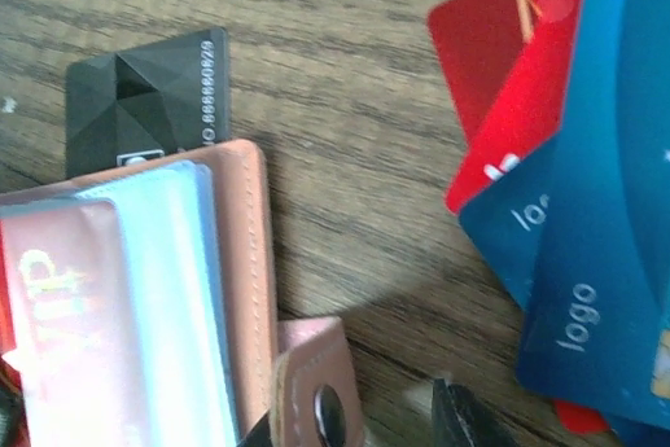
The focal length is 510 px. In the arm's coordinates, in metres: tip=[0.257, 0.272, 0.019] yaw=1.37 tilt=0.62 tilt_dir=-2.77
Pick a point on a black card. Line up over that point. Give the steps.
Black card: at (150, 83)
Spot straight below the gripper: (376, 414)
Gap right in the image ≈ -0.064 m
Gap up in the image ≈ 0.074 m
Image right, in the arm's axes = (cos(yaw), sin(yaw)) = (cos(1.37), sin(1.37)) = (0.199, 0.980)
Image up, in the arm's axes = (-sin(yaw), cos(yaw)) = (-0.980, 0.199)
Move = gap right × image right + gap up × image up = -0.064 × (0.199, 0.980) + 0.074 × (-0.980, 0.199) = (-0.085, -0.048) m
New position = tip + move = (0.257, 0.272) + (-0.085, -0.048) = (0.172, 0.224) m
Length of the move = √((-0.085)² + (-0.048)²) = 0.098 m
Lined up before the move (within 0.02 m)? 0.098 ≥ 0.02, so no
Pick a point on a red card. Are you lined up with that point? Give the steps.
Red card: at (500, 77)
Spot straight below the gripper: (376, 414)
Gap right in the image ≈ 0.023 m
Gap up in the image ≈ 0.064 m
Image right, in the arm's axes = (cos(yaw), sin(yaw)) = (cos(1.37), sin(1.37)) = (0.199, 0.980)
Image up, in the arm's axes = (-sin(yaw), cos(yaw)) = (-0.980, 0.199)
Move = gap right × image right + gap up × image up = 0.023 × (0.199, 0.980) + 0.064 × (-0.980, 0.199) = (-0.058, 0.035) m
New position = tip + move = (0.257, 0.272) + (-0.058, 0.035) = (0.199, 0.307) m
Length of the move = √((-0.058)² + 0.035²) = 0.068 m
Lined up (within 0.02 m)? 0.068 ≥ 0.02, so no
